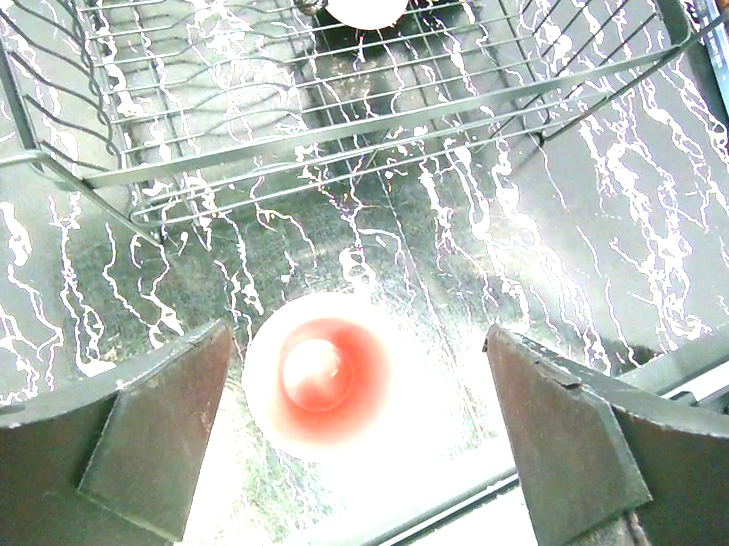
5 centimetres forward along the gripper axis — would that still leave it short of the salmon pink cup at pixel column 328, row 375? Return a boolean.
true
